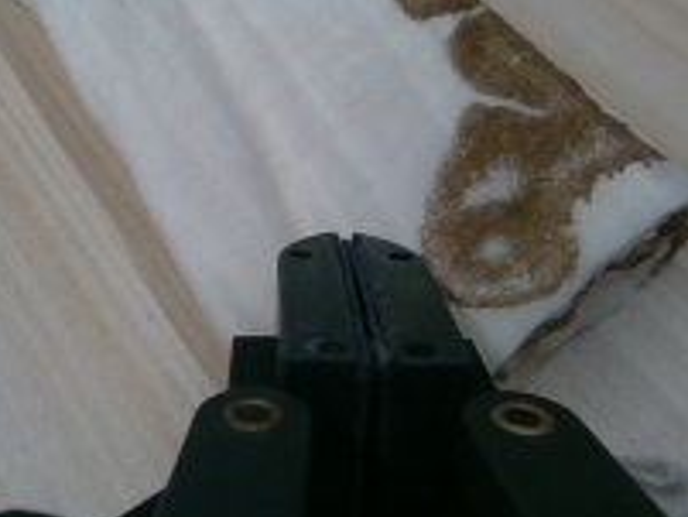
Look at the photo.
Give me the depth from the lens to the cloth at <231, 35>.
142 mm
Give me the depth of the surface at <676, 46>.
147 mm
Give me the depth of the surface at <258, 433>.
68 mm
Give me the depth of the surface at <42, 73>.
142 mm
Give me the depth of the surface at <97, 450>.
111 mm
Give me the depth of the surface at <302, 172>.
115 mm
